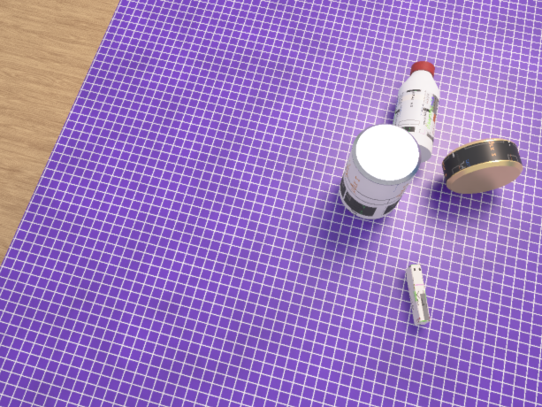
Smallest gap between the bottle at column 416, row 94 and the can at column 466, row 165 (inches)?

0.6

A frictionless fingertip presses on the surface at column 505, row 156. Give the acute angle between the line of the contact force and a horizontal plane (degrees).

76

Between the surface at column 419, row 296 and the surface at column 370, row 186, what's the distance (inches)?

5.5

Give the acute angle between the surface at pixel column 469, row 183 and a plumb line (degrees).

0

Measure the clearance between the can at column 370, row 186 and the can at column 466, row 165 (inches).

1.9

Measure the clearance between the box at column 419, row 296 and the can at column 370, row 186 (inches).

2.7

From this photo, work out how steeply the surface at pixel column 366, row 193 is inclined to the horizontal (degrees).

90

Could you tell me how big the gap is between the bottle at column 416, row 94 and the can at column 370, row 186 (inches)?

0.6

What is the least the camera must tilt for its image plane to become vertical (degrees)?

68

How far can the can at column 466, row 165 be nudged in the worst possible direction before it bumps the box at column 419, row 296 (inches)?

4.0

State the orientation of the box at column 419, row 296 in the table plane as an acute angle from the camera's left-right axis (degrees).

86

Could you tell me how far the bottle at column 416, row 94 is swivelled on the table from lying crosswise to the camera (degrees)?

77

